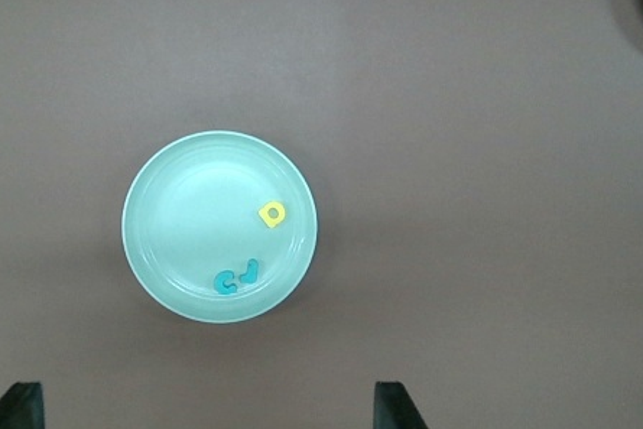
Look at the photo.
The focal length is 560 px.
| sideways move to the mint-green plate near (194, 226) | left: 0.044 meters |
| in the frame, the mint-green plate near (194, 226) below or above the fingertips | above |
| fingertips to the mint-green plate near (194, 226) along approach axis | 0.425 meters |
